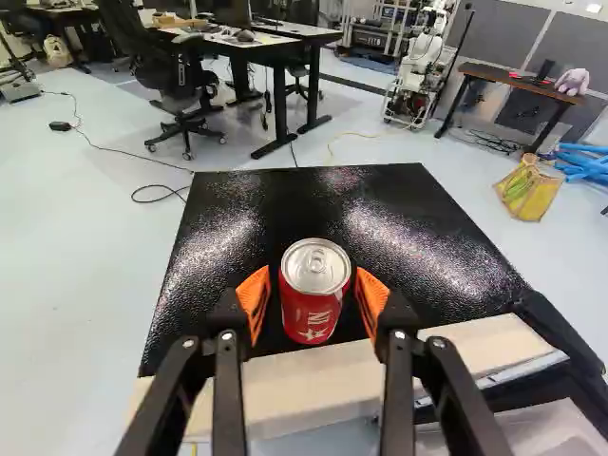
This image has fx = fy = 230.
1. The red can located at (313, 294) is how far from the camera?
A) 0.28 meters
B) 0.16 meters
B)
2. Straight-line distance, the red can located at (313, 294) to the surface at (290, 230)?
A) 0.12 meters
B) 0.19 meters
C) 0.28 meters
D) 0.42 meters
B)
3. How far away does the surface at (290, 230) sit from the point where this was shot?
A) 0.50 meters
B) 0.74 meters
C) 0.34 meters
C)
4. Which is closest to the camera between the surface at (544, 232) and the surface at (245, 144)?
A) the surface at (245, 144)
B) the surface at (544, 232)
B)
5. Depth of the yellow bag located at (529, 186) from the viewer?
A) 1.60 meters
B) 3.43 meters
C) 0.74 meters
A)
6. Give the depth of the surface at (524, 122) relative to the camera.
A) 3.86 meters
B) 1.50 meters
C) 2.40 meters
C)
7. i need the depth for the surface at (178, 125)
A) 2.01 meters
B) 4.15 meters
A)
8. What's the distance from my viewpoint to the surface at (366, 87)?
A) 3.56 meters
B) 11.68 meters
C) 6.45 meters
A)
